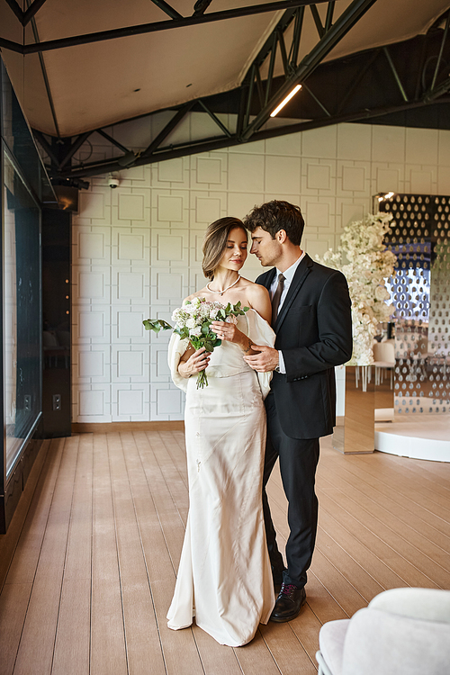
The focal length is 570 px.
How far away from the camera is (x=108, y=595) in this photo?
3.04 metres

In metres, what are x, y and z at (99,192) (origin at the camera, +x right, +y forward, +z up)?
(-1.63, 7.37, 1.89)

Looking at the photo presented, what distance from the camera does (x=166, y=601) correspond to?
9.77 ft

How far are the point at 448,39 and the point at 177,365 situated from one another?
652 cm

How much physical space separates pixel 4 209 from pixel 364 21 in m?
4.71

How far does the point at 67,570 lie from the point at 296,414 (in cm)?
172

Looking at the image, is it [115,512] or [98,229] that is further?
[98,229]

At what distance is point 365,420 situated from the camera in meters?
6.32

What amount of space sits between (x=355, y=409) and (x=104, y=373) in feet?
10.7

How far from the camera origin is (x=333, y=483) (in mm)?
5176

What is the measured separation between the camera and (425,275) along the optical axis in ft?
25.8

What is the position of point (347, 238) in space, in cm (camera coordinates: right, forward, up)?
(163, 754, 132)

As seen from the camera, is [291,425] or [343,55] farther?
[343,55]

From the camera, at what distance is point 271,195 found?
7.80 metres

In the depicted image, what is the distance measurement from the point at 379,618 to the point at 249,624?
1698mm

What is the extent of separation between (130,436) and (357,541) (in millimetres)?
3970

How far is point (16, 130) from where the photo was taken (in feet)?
14.0

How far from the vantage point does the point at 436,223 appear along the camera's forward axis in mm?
7992

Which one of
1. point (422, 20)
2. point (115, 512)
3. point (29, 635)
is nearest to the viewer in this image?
point (29, 635)

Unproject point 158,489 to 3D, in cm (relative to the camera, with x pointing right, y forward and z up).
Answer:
(-58, 498, -133)

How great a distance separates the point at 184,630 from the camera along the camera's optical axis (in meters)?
2.70

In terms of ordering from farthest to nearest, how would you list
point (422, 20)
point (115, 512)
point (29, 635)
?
point (422, 20) → point (115, 512) → point (29, 635)
